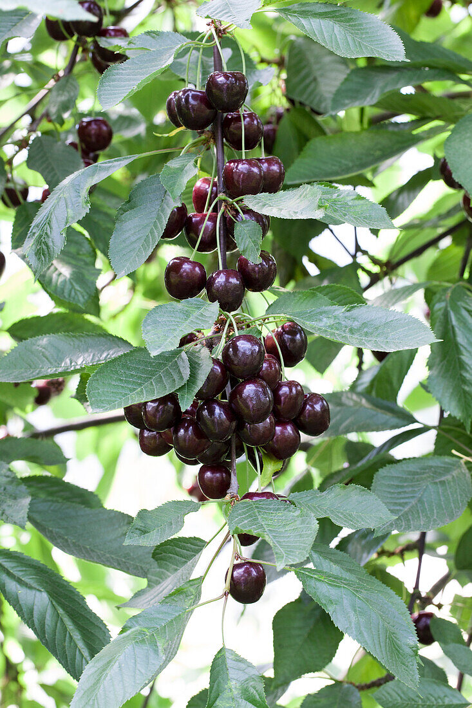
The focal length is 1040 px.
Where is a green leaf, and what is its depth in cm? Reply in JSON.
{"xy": [363, 609], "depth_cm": 56.5}
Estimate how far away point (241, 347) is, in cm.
56.2
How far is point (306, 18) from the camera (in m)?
0.616
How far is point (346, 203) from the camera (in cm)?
57.4
